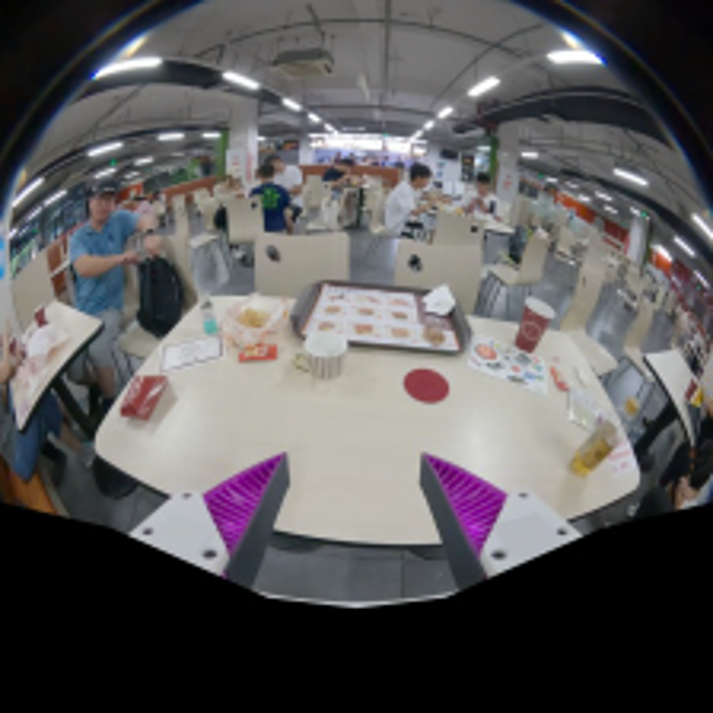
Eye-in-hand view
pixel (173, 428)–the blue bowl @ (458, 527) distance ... blue bowl not visible
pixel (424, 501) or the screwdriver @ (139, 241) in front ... screwdriver not visible
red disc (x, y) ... (428, 386)
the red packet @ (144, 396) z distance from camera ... 15.9 inches
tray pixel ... (383, 316)
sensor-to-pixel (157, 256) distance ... 39.2 inches
